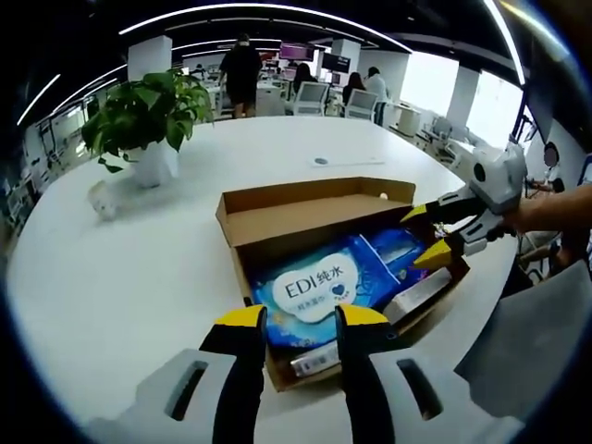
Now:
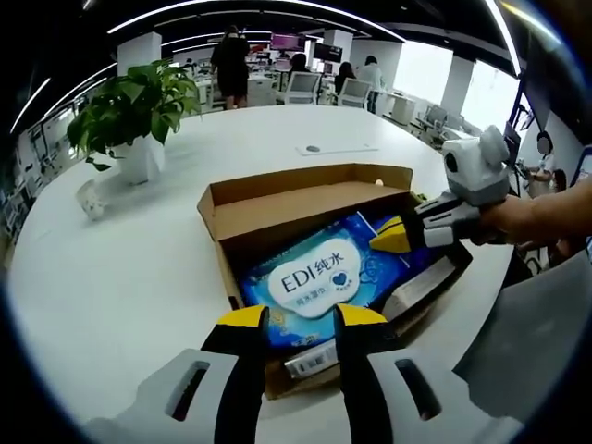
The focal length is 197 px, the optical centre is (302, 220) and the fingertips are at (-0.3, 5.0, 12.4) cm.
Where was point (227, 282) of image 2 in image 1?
[242, 285]
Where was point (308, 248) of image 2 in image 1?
[312, 259]
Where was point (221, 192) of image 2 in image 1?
[234, 201]
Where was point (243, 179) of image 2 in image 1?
[256, 189]
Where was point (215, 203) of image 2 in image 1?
[227, 210]
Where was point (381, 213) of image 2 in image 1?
[384, 225]
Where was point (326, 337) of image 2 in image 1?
[324, 340]
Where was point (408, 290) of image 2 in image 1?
[407, 297]
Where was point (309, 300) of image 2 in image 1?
[310, 306]
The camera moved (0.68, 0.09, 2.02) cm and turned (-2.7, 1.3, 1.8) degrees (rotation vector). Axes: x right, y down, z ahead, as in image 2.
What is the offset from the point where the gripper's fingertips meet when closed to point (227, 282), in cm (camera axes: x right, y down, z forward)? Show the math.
Same point in image 1: (242, 285)
Lens distortion: too large to triangulate
Estimated depth ≈ 15.1 cm
Right of the camera ≈ -6.4 cm
Down from the camera ≈ 5.2 cm
Offset = (right, down, depth) − fingertips = (-6.4, 5.2, 15.1) − (-0.3, 5.0, 12.4) = (-6.1, 0.2, 2.7) cm
Would closing now pinch that exact spot? no
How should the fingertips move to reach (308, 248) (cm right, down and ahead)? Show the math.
Same point in image 1: (312, 259)
Lens distortion: small
Without the rotation = (312, 259) rotated by (2.7, -1.3, -1.8) degrees = (309, 249)
Shift in x = 309 − 308 = 1 px, too small to triangulate
Estimated depth ≈ 22.4 cm
Right of the camera = (x − centre x) × depth / focal length = (308 − 302) × 22.4 / 197 = 0.7 cm
Down from the camera = (y − centre y) × depth / focal length = (248 − 220) × 22.4 / 197 = 3.2 cm
Offset = (right, down, depth) − fingertips = (0.7, 3.2, 22.4) − (-0.3, 5.0, 12.4) = (1.0, -1.8, 10.0) cm
Would closing now pinch that exact spot? no
